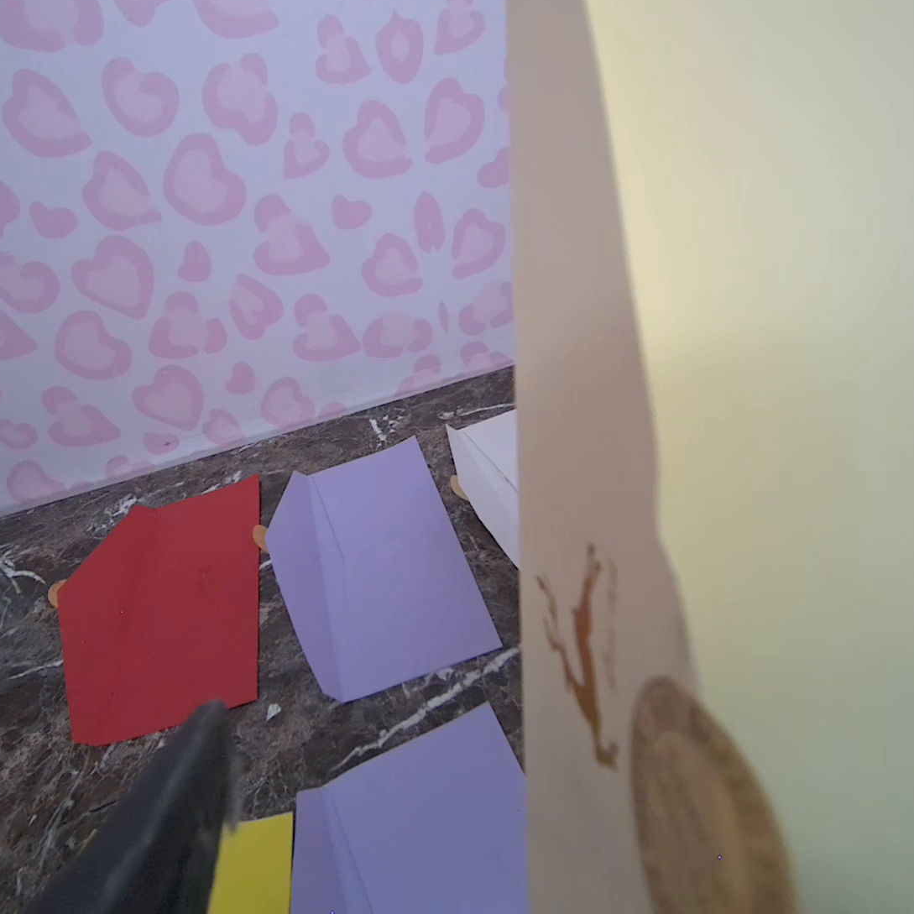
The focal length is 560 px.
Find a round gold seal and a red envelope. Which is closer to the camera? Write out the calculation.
Round gold seal: pixel (713, 853), depth: about 6.7 cm
Red envelope: pixel (159, 601), depth: about 46.3 cm
Compare the depths: 6.7 < 46.3
Closer: round gold seal
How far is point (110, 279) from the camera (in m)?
0.537
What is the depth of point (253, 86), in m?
0.472
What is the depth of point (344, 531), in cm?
48.1
